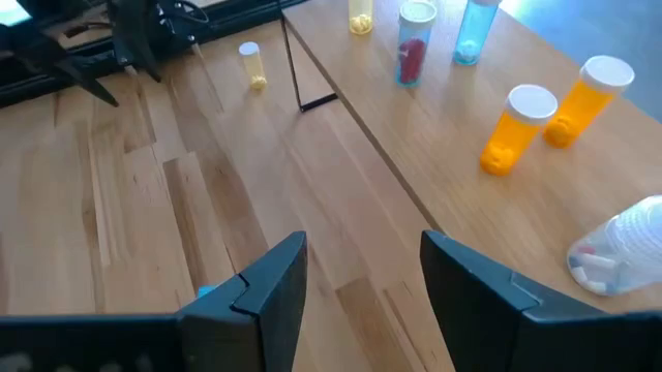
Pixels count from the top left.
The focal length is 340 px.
If this photo were printed on thin paper and viewed through the back against a light, would the white cap located at (607, 73) appear to the right or left of the light blue bottle located at (477, 20)?
=> Left
If the white cap located at (607, 73) slid sideways at a constant speed, which way, right or left, would get it out of the photo later?
=> Left
